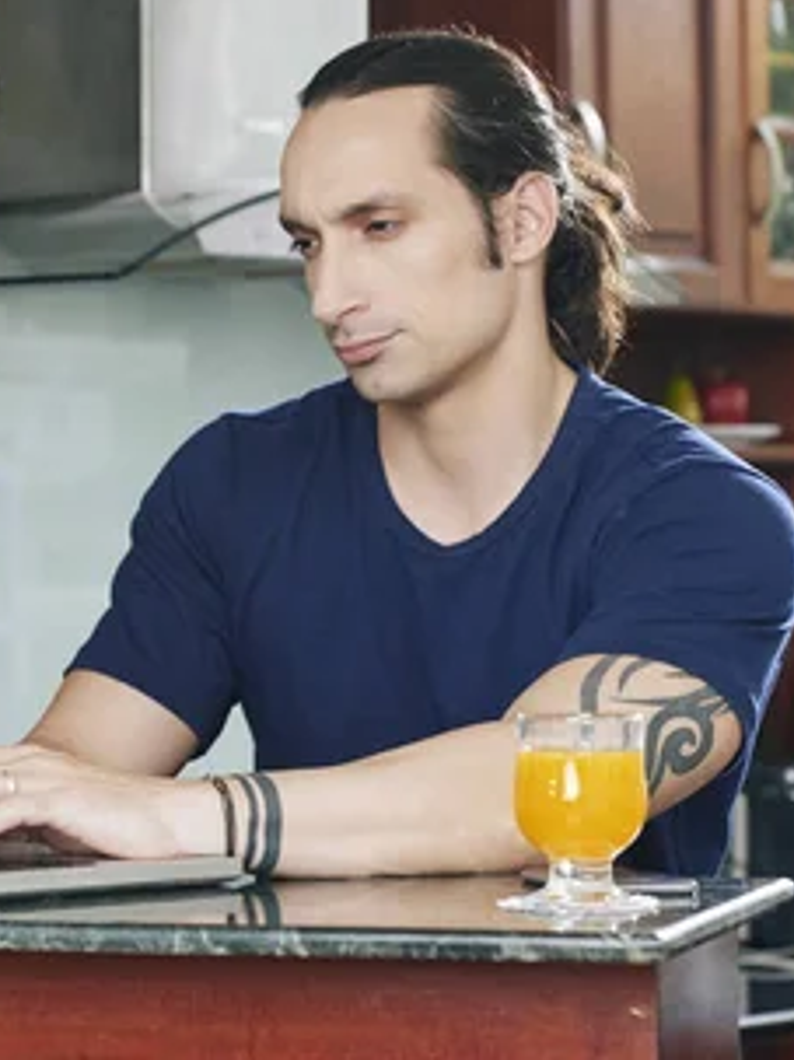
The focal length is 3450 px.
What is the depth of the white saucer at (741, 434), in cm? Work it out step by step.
Opposite edges: (705, 433), (782, 430)
Actual span ≈ 9.9 cm
Span in pixels = √((782 − 705)² + (433 − 430)²) = 77 px
Depth = focal length × actual span / span in pixels = 3450 × 9.9 / 77 = 443.6 cm
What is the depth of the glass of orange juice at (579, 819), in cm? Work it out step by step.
Opposite edges: (577, 712), (577, 926)
Actual span ≈ 12.2 cm
Span in pixels = 926 − 712 = 214 px
Depth = focal length × actual span / span in pixels = 3450 × 12.2 / 214 = 196.7 cm
